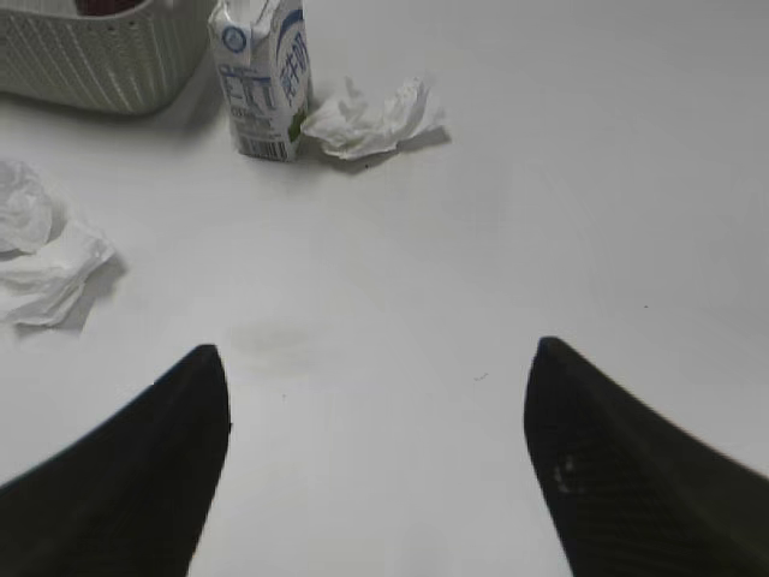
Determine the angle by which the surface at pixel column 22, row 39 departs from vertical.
5°
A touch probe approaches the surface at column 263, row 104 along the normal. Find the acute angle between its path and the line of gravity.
89°
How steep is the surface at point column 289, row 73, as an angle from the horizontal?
84°
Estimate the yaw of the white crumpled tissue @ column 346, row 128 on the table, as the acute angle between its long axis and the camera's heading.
58°
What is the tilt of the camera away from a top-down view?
27°
